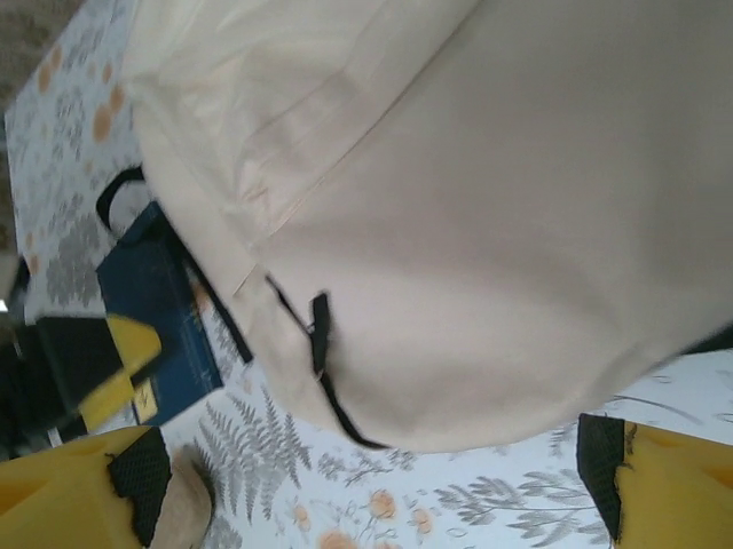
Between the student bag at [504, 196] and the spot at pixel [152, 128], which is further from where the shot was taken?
The farther one is the spot at pixel [152, 128].

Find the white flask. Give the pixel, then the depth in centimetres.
I can't see the white flask here.

